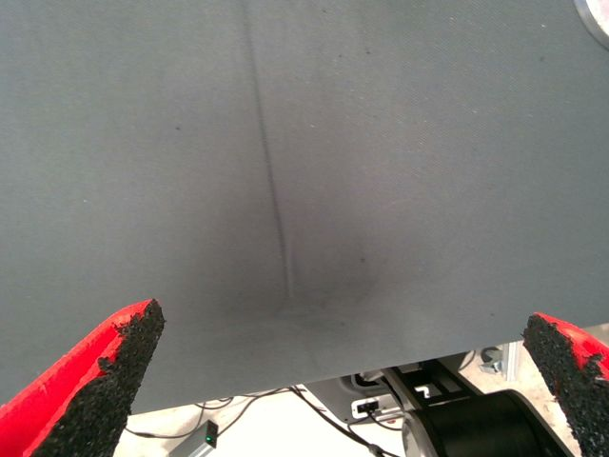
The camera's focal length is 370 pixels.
[request] distance camera the point at (132,162)
I need it in inches.
[reply] Roughly 7.5 inches.
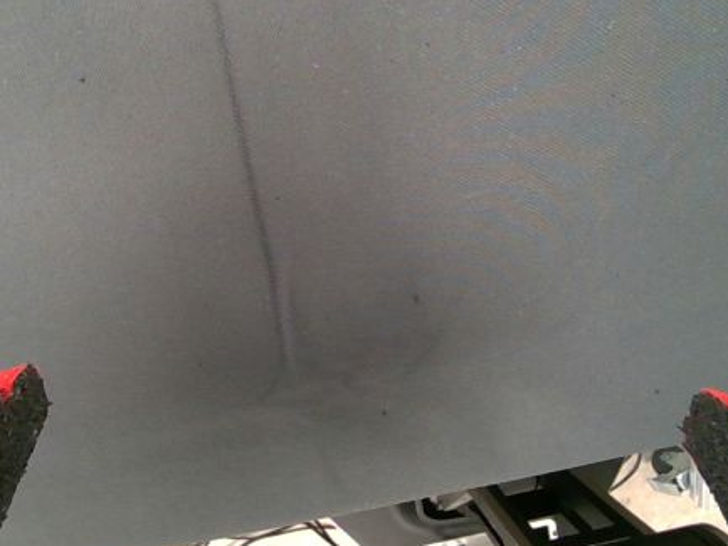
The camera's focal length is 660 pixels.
[request] distance camera the point at (434,15)
I need it in inches.
[reply] Roughly 7.8 inches.
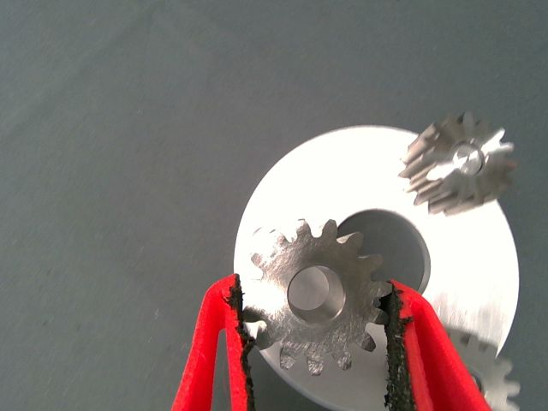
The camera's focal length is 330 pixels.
[request] distance camera the point at (421,269)
I need it in inches.
[reply] Roughly 6.4 inches.
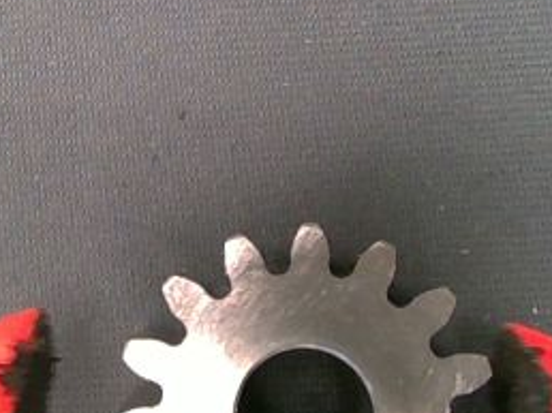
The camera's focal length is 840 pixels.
[request] distance camera the point at (86,67)
I need it in inches.
[reply] Roughly 4.7 inches.
